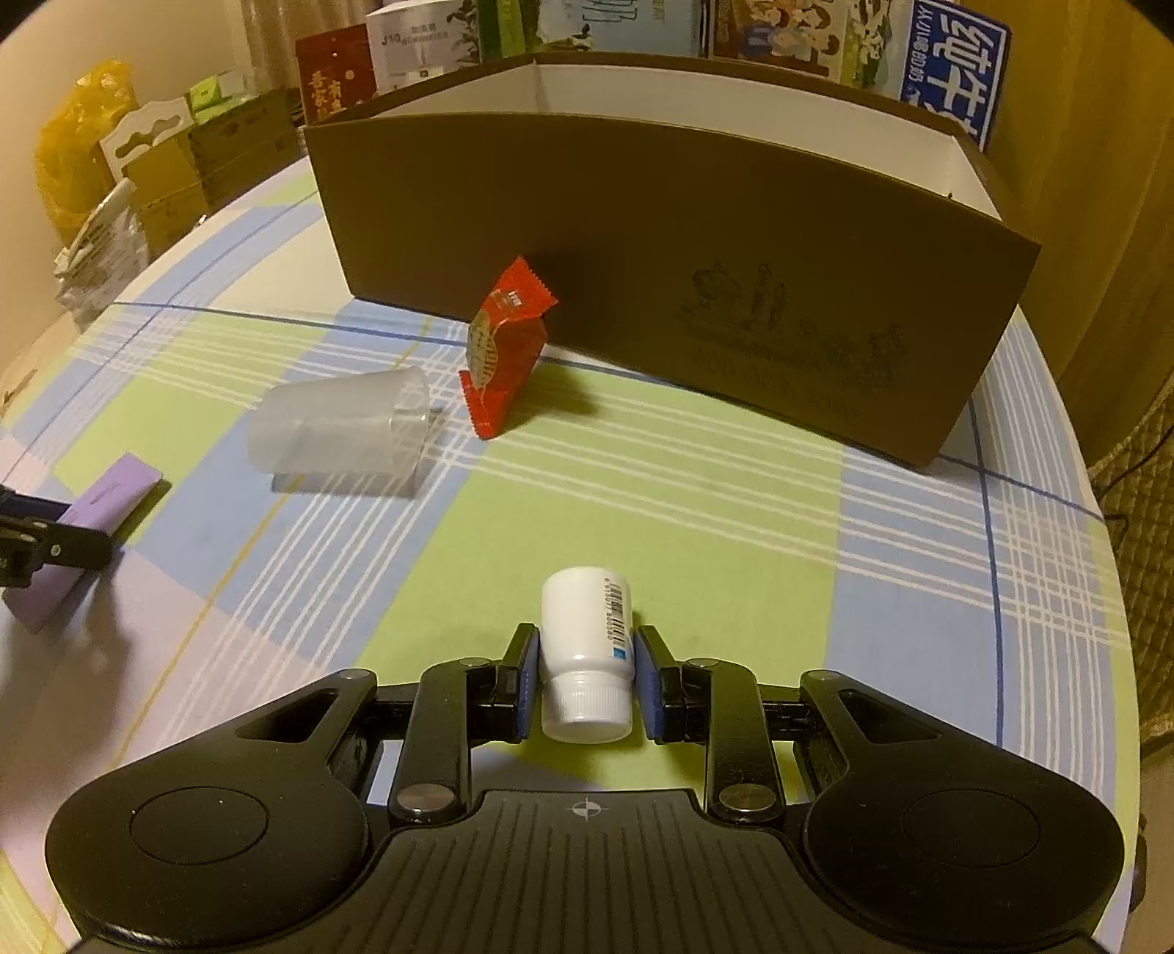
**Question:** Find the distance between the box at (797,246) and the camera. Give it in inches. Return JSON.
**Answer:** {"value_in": 6.6}

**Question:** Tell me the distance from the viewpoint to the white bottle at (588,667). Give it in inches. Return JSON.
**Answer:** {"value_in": 5.0}

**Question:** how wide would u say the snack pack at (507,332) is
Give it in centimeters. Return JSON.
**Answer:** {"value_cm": 3.1}

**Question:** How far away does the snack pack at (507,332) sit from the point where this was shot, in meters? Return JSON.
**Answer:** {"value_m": 0.209}

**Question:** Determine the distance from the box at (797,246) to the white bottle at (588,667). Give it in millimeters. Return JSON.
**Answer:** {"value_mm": 155}

